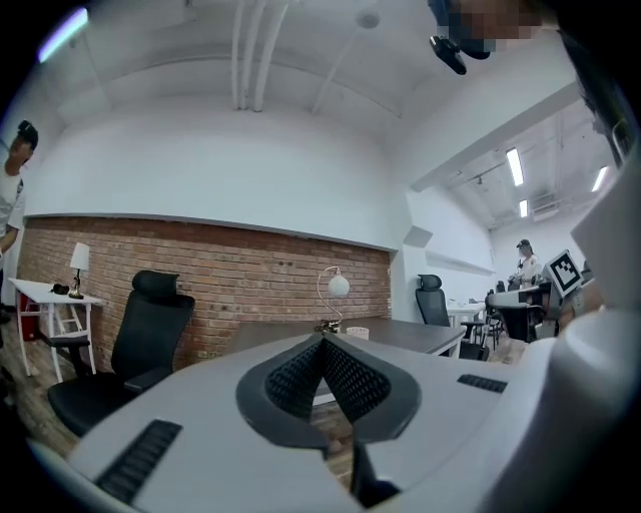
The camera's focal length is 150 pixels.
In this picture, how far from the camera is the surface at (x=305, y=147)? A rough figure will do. 1.3 m
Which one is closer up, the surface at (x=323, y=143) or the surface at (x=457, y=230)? the surface at (x=323, y=143)
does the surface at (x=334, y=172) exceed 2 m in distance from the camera no
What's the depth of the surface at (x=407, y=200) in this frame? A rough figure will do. 1.4 m
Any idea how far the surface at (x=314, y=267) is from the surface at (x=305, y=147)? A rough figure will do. 1.2 m
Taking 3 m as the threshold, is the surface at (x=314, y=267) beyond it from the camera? no
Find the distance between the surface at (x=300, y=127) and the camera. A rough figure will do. 1.4 m
